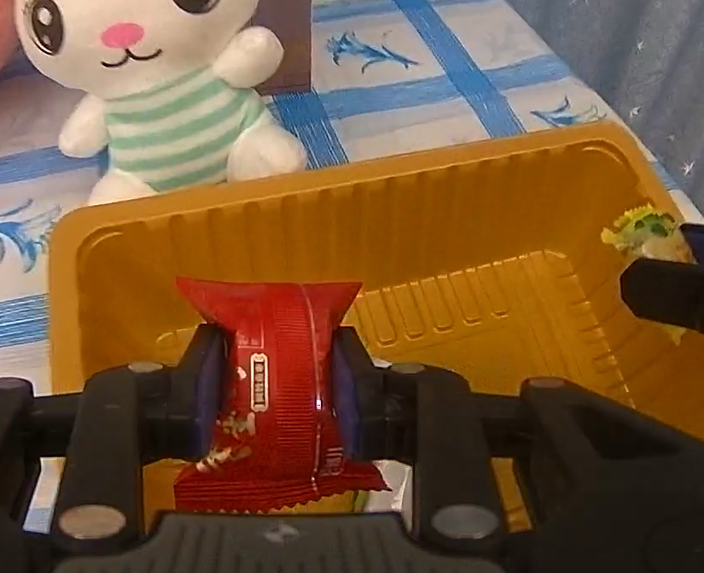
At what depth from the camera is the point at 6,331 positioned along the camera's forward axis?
0.287 metres

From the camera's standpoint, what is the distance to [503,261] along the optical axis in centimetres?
32.6

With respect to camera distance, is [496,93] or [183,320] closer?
[183,320]

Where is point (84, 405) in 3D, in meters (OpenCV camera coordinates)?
(-0.038, 0.018, 0.087)

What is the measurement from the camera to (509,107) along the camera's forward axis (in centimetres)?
40.3

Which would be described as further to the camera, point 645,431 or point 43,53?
point 43,53

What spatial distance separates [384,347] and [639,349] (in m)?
0.126

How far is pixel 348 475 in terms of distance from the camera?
136 millimetres

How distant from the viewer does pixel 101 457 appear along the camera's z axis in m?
0.074

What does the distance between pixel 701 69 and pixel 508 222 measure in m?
0.600

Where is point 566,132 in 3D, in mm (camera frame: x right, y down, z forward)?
(104, -70, 288)

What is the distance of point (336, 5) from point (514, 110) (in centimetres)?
17.0

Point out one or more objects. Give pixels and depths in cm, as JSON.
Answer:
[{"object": "orange tray", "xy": [212, 216], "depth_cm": 25.3}, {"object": "red packet", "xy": [276, 397], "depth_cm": 13.2}]

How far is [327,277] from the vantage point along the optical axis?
0.296 meters

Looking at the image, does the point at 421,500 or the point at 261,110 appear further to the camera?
the point at 261,110

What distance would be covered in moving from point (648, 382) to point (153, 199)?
243 millimetres

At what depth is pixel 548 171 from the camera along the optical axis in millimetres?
292

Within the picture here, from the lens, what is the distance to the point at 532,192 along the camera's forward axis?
0.979ft
